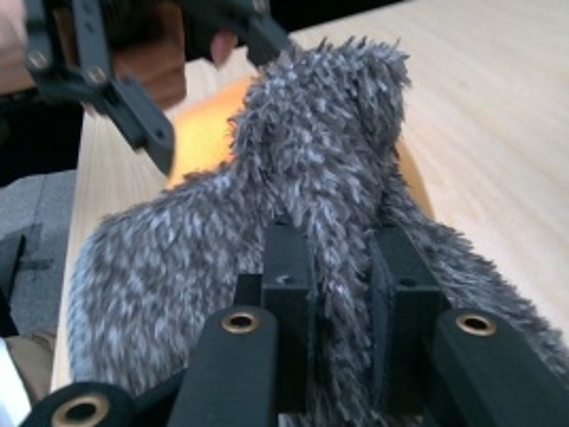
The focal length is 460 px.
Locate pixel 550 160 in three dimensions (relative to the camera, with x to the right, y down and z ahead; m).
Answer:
(0.179, -0.036, 0.308)

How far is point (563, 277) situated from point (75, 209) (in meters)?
0.334

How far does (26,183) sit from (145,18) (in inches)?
68.59

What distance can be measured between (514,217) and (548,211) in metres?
0.020

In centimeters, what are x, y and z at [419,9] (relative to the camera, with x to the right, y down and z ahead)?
(16.3, -24.6, 55.5)

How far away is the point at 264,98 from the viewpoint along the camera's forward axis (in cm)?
10.1

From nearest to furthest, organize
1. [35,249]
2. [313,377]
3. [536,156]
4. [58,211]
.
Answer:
[313,377] → [536,156] → [35,249] → [58,211]

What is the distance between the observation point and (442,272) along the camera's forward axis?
0.304ft

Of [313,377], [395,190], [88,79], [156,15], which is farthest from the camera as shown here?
[156,15]

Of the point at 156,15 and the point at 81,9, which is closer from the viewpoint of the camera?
the point at 81,9

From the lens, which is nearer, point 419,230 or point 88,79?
point 419,230

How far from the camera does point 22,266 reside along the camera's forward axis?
1.359 meters

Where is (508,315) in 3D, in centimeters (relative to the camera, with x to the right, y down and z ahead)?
(4.3, 2.0, 8.8)

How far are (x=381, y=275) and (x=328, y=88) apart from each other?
0.044 metres

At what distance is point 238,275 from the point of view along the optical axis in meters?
0.085

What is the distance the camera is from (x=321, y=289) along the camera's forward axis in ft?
0.275

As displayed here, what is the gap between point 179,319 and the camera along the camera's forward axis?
8.8cm

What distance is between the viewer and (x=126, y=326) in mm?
88

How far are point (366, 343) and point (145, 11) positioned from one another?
197 mm

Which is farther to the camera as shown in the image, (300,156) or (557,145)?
(557,145)

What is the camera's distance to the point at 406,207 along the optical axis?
101mm

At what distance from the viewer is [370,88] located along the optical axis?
3.89 inches

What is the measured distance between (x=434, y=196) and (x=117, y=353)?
0.254 m
